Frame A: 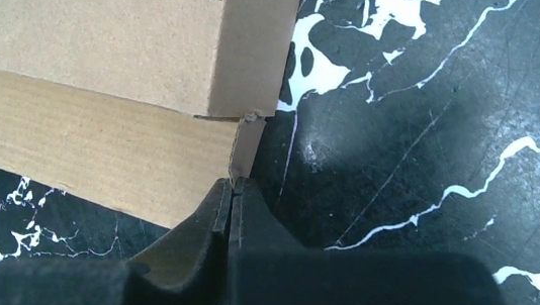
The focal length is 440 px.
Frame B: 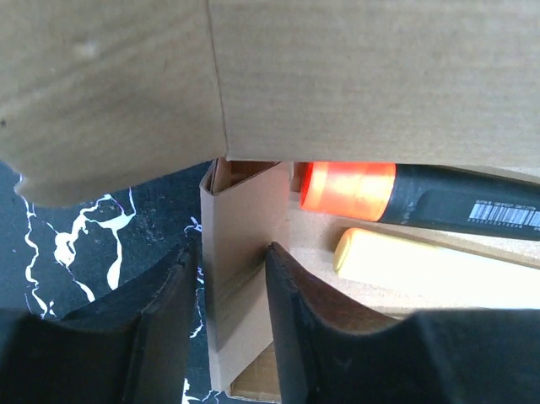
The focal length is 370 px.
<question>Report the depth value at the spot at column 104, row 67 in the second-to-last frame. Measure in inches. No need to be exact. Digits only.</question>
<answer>5</answer>
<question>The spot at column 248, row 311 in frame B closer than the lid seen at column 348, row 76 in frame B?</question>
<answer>no</answer>
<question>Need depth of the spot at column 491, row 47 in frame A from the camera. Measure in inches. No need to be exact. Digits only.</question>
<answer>5</answer>
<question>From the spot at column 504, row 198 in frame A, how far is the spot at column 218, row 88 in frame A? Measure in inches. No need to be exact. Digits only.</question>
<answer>4</answer>
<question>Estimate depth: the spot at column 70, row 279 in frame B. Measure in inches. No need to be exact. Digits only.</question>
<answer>7</answer>
